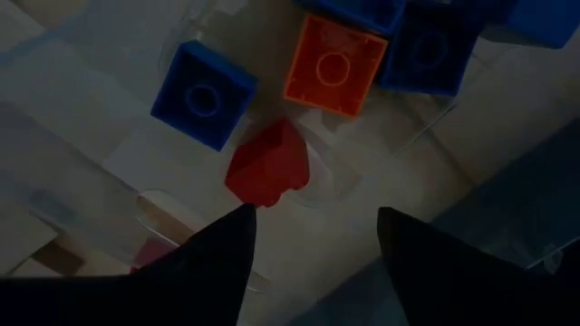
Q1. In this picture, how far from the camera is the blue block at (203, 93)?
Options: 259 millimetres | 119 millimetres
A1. 119 millimetres

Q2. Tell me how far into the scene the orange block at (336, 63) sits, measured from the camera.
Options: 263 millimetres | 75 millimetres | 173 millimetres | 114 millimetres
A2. 114 millimetres

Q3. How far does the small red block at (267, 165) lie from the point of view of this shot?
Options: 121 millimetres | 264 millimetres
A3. 121 millimetres

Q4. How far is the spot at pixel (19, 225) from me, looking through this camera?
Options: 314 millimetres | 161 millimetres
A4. 161 millimetres

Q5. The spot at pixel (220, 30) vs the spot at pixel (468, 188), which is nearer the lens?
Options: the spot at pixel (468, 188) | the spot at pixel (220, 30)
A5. the spot at pixel (220, 30)

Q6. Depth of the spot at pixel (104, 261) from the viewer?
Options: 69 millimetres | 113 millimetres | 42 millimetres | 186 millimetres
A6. 186 millimetres

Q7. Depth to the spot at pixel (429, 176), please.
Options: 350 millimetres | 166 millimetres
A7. 166 millimetres

